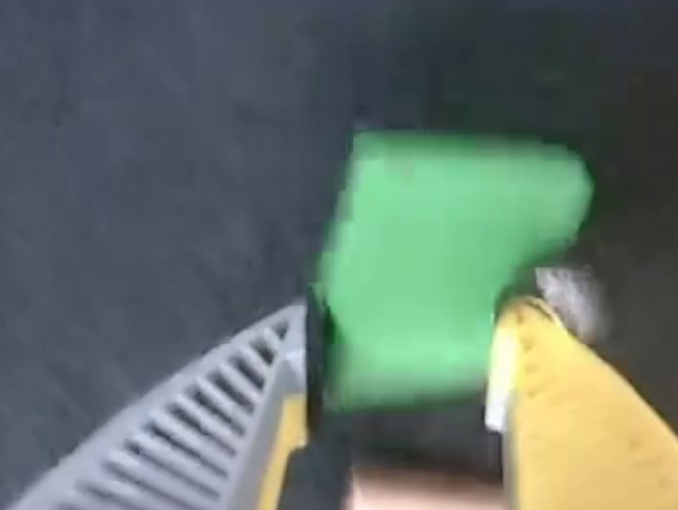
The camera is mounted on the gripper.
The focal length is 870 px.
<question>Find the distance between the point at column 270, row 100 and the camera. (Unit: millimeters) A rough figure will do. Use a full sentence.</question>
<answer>In this image, the depth of the point at column 270, row 100 is roughly 120 mm.</answer>
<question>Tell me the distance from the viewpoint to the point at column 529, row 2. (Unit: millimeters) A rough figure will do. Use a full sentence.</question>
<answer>The distance between the camera and the point at column 529, row 2 comes out to 113 mm.</answer>
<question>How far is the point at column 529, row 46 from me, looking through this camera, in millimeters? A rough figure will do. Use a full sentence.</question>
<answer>The camera is separated from the point at column 529, row 46 by 116 mm.</answer>
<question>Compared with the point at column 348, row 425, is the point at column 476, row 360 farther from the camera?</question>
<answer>No.</answer>
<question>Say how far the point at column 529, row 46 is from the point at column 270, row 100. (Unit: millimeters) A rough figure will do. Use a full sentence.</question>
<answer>The direct distance between the point at column 529, row 46 and the point at column 270, row 100 works out to 37 mm.</answer>
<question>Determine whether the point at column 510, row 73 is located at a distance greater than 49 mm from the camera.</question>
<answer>Yes.</answer>
